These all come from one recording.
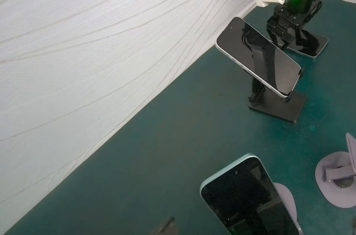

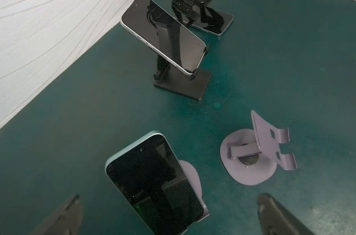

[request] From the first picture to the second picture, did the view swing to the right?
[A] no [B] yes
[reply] [B] yes
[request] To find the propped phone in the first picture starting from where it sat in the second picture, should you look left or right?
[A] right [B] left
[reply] [A] right
